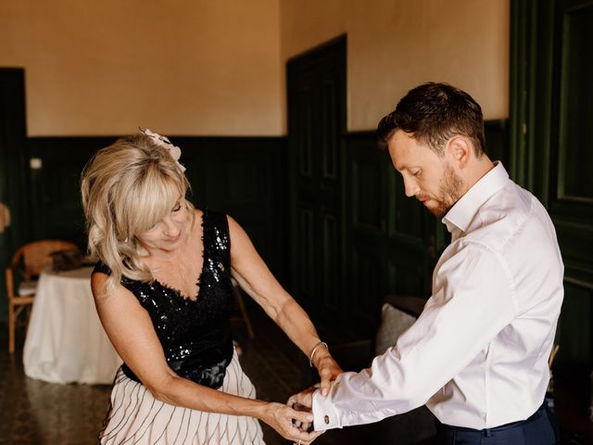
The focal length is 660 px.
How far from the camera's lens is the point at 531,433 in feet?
5.44

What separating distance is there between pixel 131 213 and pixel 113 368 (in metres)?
3.56

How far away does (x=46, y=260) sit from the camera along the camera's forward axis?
6328 millimetres

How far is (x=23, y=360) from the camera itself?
5.44 metres

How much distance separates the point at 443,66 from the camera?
4082 mm

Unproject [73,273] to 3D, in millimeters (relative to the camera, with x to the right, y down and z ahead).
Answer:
(-1823, 421, 5414)

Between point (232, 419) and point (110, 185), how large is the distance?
840 mm

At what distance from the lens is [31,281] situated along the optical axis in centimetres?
630

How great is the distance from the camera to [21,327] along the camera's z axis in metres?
6.85

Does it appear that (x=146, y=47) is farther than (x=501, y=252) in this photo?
Yes

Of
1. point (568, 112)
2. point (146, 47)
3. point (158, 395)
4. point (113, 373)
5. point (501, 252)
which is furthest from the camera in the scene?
point (146, 47)

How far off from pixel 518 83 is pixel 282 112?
14.4 feet

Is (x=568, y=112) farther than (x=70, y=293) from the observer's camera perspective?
No

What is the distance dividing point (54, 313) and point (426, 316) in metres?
4.41

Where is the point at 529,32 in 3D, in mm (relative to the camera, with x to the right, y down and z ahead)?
(1151, -936, 3270)

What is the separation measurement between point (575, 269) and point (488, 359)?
1.68 meters

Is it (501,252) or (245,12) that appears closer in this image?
(501,252)

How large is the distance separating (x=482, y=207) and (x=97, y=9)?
6.15m

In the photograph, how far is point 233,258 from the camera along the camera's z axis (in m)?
2.26

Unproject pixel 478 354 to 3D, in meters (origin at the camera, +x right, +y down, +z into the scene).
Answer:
(0.43, 0.31, 1.58)

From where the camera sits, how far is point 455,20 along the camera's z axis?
3.94m

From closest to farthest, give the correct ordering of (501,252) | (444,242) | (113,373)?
(501,252) < (444,242) < (113,373)

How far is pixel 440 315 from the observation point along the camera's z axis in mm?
1524
